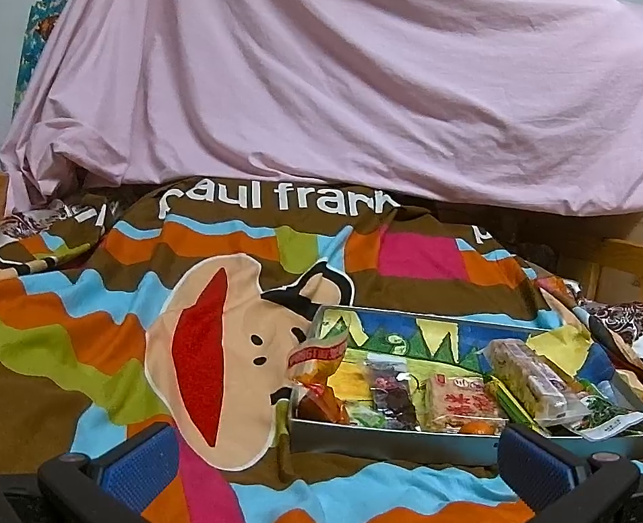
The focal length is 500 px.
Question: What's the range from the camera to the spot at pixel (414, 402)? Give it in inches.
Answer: 17.9 inches from the camera.

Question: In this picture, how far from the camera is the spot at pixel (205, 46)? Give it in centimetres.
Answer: About 90.4 centimetres from the camera.

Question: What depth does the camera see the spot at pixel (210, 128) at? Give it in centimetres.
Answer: It's roughly 86.0 centimetres from the lens.

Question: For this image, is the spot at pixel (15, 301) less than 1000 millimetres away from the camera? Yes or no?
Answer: Yes.

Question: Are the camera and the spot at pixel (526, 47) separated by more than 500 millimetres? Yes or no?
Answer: Yes.

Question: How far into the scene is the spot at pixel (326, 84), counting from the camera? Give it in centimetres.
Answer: Roughly 87.7 centimetres.

